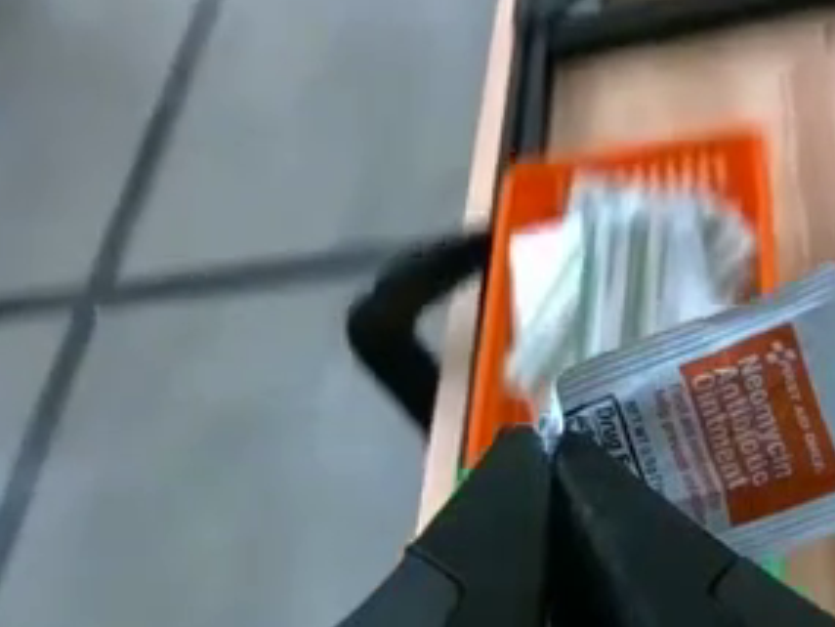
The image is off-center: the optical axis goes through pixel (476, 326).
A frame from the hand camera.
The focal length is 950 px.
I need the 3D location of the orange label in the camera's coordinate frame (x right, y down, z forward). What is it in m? (0.034, 0.015, 0.109)
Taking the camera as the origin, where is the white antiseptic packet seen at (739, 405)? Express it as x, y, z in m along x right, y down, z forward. (0.030, 0.009, 0.109)
